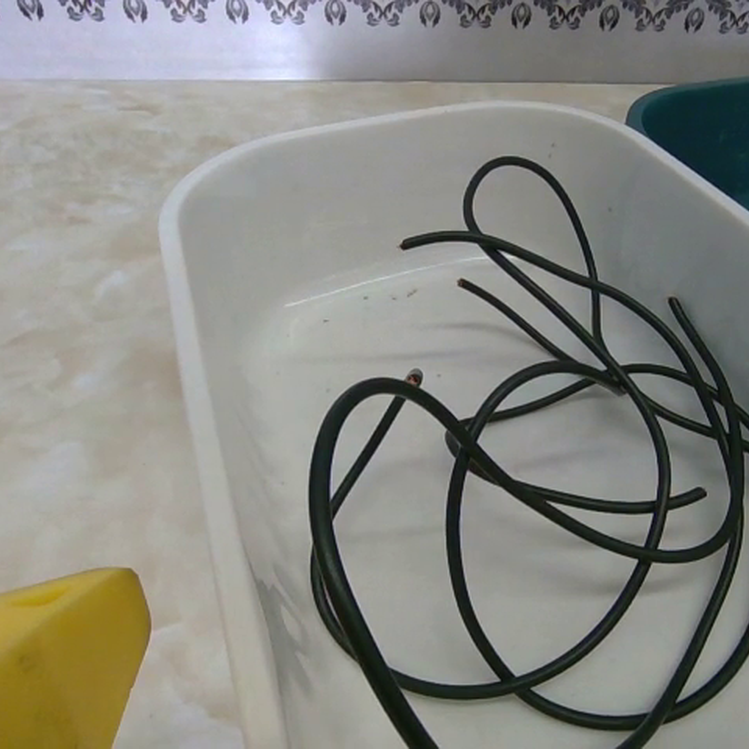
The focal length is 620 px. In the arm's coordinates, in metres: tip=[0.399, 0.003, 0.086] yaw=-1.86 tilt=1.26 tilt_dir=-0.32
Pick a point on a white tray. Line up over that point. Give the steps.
White tray: pixel (298, 300)
Spot straight below the gripper: (428, 740)
Offset right in the picture ≈ -0.054 m
Offset up in the picture ≈ 0.148 m
Picture right, in the arm's axes = (cos(yaw), sin(yaw)) = (cos(-1.86), sin(-1.86)) = (-0.285, -0.958)
Picture up, in the arm's axes = (-sin(yaw), cos(yaw)) = (0.958, -0.285)
Move = offset right × picture right + offset up × picture up = -0.054 × (-0.285, -0.958) + 0.148 × (0.958, -0.285) = (0.157, 0.010) m
Goal = tip + move = (0.399, 0.003) + (0.157, 0.010) = (0.556, 0.013) m
Length of the move = √(0.157² + 0.010²) = 0.157 m
Already lined up (within 0.02 m)? 0.157 ≥ 0.02, so no
